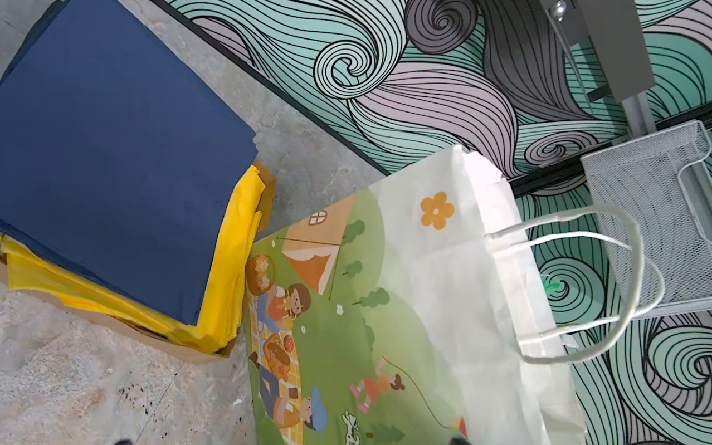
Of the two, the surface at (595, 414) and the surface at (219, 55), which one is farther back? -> the surface at (595, 414)
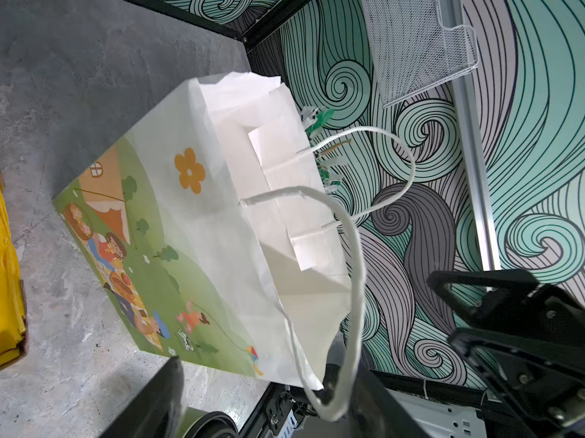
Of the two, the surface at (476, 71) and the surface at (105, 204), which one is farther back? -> the surface at (476, 71)
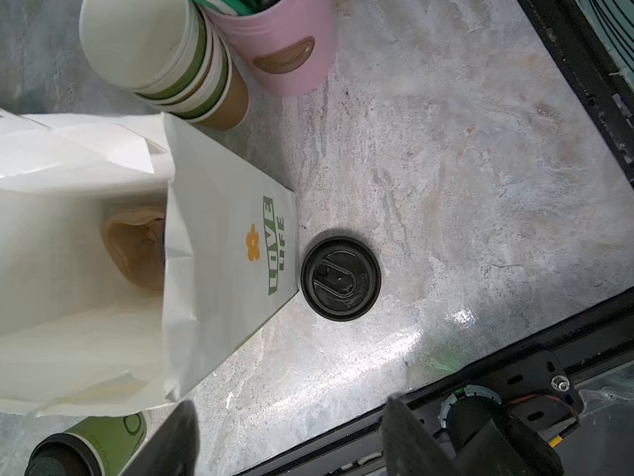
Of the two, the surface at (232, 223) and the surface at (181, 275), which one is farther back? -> the surface at (232, 223)
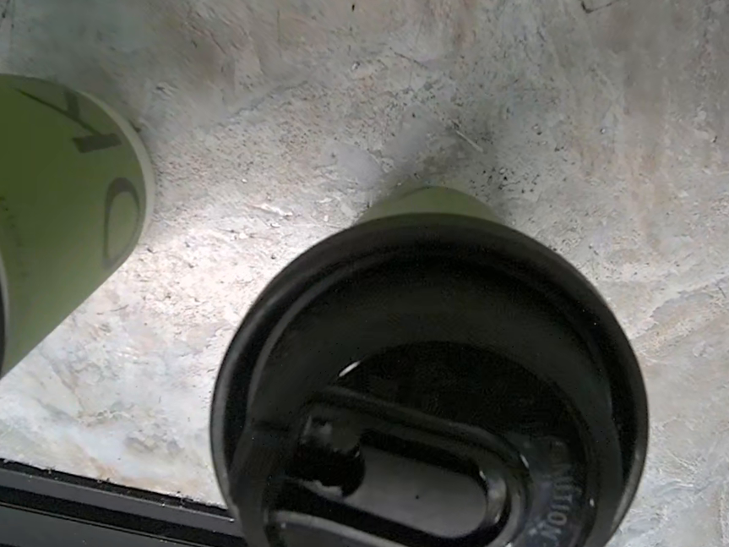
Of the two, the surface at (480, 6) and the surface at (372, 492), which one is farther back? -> the surface at (480, 6)
